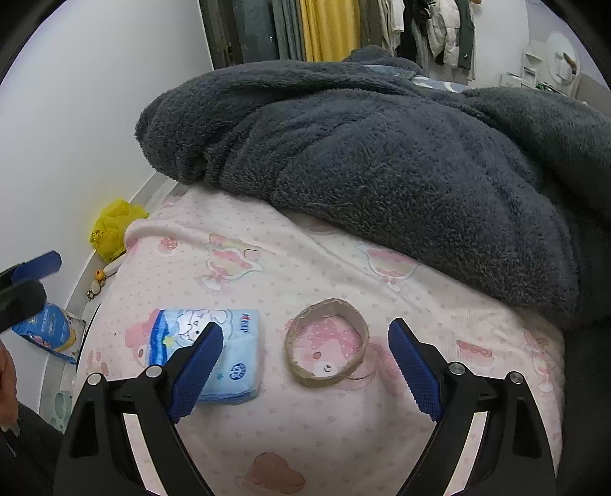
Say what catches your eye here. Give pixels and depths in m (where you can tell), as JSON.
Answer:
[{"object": "soft pink blanket", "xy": [306, 439], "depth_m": 0.099}, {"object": "thin brown cardboard ring", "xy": [327, 343]}]

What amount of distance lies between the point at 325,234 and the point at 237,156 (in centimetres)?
12.2

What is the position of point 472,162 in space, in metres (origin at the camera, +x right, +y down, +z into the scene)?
(0.127, -0.072, 0.134)

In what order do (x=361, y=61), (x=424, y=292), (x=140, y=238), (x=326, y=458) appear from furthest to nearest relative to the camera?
(x=361, y=61) > (x=140, y=238) > (x=424, y=292) > (x=326, y=458)

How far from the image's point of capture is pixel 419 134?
15.0 cm

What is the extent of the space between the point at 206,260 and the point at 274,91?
18.8 centimetres

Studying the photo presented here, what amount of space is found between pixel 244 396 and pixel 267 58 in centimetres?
244.8

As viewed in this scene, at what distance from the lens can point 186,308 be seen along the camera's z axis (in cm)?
15.5

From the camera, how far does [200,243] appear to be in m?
0.191

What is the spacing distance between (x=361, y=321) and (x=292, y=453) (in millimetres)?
87

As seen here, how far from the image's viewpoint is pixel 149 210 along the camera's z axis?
109.2cm

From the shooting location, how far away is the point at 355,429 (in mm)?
100

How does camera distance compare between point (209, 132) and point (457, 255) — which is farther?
point (209, 132)

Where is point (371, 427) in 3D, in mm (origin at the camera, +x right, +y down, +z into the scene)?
(36, 93, 100)

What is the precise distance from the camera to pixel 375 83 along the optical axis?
22.0cm

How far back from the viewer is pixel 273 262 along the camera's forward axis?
0.180 m

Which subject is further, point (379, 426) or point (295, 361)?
point (295, 361)

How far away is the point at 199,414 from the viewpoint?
10.6cm
